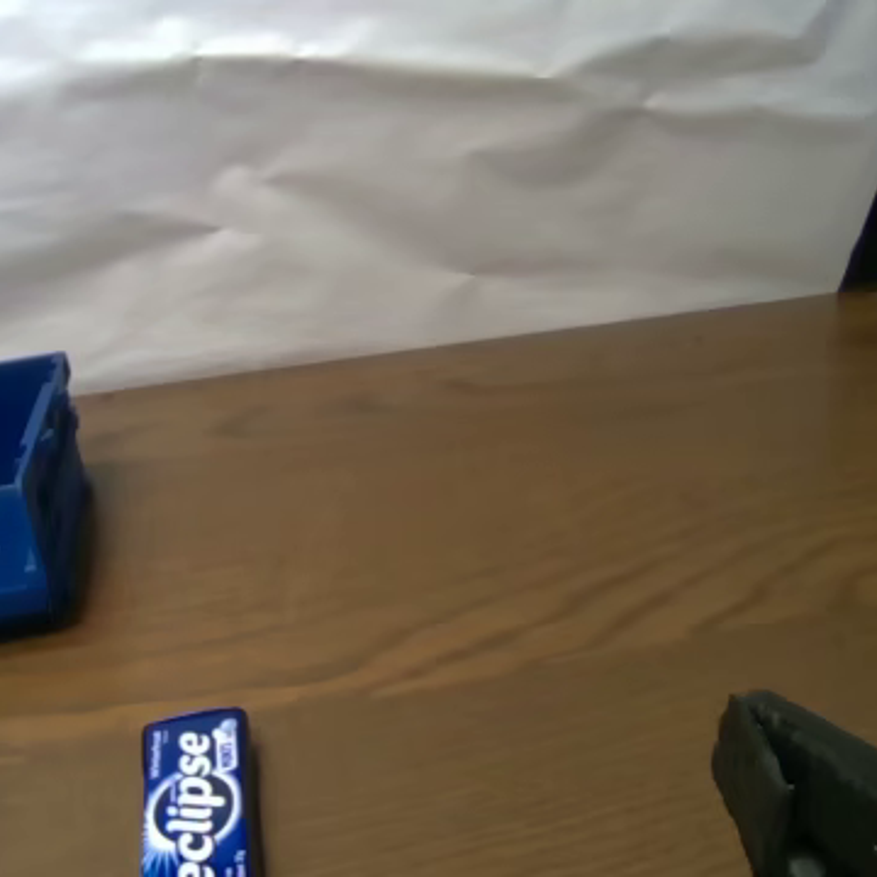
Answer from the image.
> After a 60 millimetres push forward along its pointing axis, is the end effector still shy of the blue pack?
Yep.
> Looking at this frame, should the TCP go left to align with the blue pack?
Yep.
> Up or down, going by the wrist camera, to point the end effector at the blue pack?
Down.
